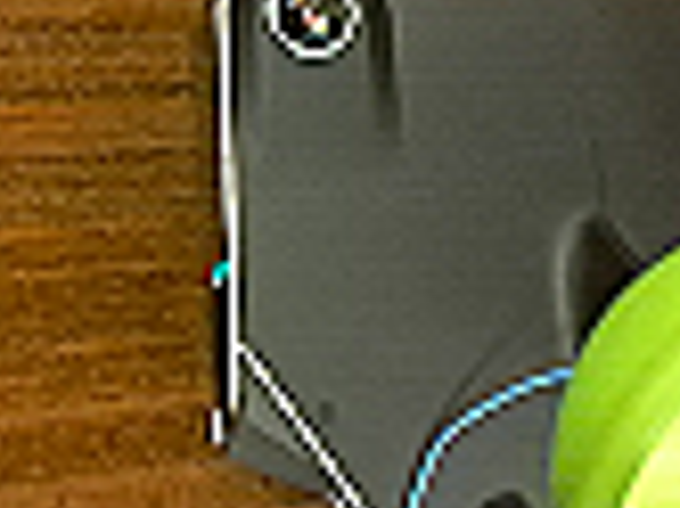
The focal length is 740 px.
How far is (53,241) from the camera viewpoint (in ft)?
2.30

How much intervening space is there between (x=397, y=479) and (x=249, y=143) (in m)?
0.20

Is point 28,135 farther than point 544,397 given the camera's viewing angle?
Yes

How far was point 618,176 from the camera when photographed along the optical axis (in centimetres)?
45.6

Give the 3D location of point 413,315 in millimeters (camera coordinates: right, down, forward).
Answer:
(42, 34, 417)

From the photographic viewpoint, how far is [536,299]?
42.7 centimetres

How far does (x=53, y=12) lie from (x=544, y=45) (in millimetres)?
466

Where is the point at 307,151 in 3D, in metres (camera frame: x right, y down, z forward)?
(-0.018, -0.059, 0.427)

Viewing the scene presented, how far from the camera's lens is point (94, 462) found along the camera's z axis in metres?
0.71

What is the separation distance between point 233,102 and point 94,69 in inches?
13.06

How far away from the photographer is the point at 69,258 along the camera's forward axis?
0.70m

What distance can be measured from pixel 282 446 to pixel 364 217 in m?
0.13

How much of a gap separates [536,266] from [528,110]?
0.321 feet

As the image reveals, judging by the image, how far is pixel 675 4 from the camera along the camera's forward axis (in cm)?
50.5

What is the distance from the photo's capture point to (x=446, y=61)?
444 millimetres

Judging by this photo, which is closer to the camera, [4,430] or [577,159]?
[577,159]

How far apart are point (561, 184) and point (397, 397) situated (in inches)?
6.40

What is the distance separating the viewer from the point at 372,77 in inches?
17.15

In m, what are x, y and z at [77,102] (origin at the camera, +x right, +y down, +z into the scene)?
(-0.238, -0.140, 0.699)

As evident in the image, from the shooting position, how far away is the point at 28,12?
69.5 cm

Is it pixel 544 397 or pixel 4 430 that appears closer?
pixel 544 397
